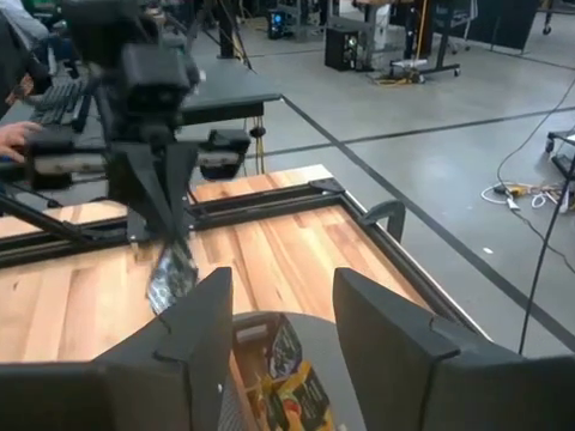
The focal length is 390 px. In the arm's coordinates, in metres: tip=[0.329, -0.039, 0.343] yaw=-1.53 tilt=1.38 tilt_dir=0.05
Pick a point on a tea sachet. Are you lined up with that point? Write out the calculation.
Tea sachet: at (170, 278)
Where the gripper would land if lowered straight down: below the picture
Error right in the picture ~ -0.073 m
Error up in the picture ~ 0.131 m
Picture right, in the arm's axes = (cos(yaw), sin(yaw)) = (cos(-1.53), sin(-1.53)) = (0.041, -0.999)
Picture up, in the arm's axes = (-sin(yaw), cos(yaw)) = (0.999, 0.041)
Move = error right * picture right + error up * picture up = -0.073 * (0.041, -0.999) + 0.131 * (0.999, 0.041) = (0.128, 0.078) m
Goal = tip + move = (0.329, -0.039) + (0.128, 0.078) = (0.457, 0.039) m
Length of the move = sqrt(0.128**2 + 0.078**2) = 0.150 m
Lined up (within 0.02 m)? 0.150 >= 0.02, so no
